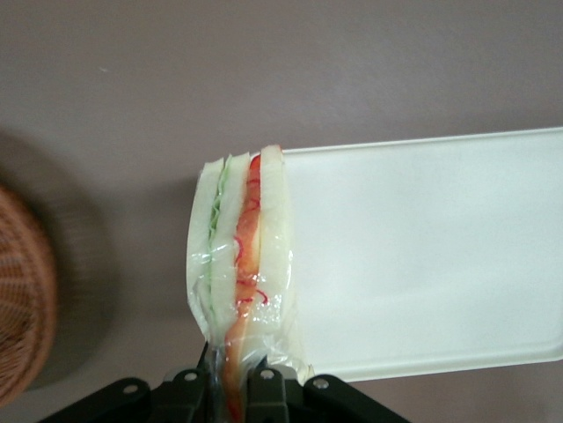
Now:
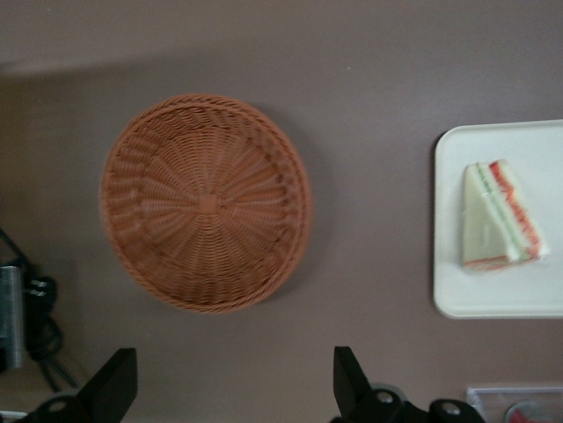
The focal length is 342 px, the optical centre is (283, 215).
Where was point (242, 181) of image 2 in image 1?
out of view
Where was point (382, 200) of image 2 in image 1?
[177, 253]
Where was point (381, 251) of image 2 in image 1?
[185, 316]
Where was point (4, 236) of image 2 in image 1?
out of view
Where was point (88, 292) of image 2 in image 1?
out of view
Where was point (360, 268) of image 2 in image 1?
[161, 338]
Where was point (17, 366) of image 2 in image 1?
out of view
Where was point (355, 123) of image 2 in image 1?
[127, 152]
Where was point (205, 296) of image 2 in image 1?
out of view
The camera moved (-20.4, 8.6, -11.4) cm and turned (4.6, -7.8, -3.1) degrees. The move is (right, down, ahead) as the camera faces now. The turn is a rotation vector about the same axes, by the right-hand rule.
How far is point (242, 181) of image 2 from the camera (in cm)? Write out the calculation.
In image 1: out of view, so can't triangulate
Depth ≈ 48.7 cm
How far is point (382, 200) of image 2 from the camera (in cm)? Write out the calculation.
In image 1: (177, 253)
Lens distortion: small
Without the rotation = (177, 253) rotated by (-4.6, 7.8, 3.1) degrees = (223, 275)
Shift in x = 223 - 382 = -159 px
Pixels from centre = 223 - 283 = -60 px
Depth = (focal length · move right - pixels from centre · move ahead) / shift = (342 · (-20.4) - (-60) · (-11.4)) / (-159) = (-6976.8 - 684) / (-159) = -7660.8 / (-159) = 48.2 cm
